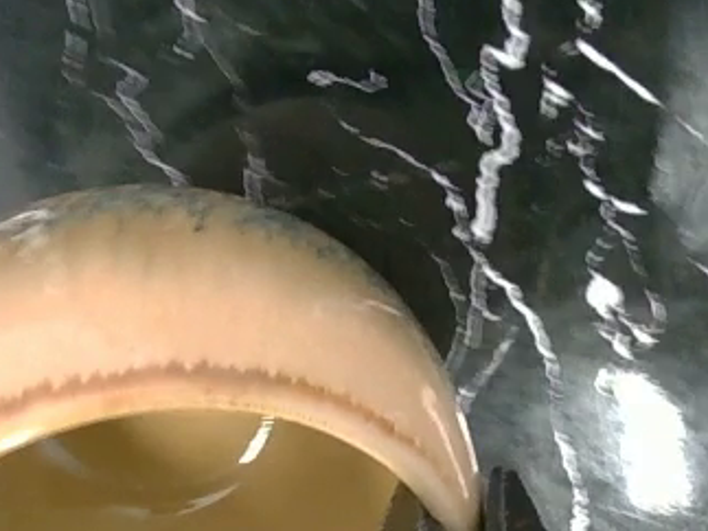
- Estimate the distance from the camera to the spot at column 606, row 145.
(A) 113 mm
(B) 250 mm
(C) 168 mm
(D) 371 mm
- C
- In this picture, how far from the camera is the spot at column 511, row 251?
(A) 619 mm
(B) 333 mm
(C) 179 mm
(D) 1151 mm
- C
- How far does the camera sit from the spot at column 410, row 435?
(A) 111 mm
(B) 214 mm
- A
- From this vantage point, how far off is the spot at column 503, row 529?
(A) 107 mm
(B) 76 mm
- A
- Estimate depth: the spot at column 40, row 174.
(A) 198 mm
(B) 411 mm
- A
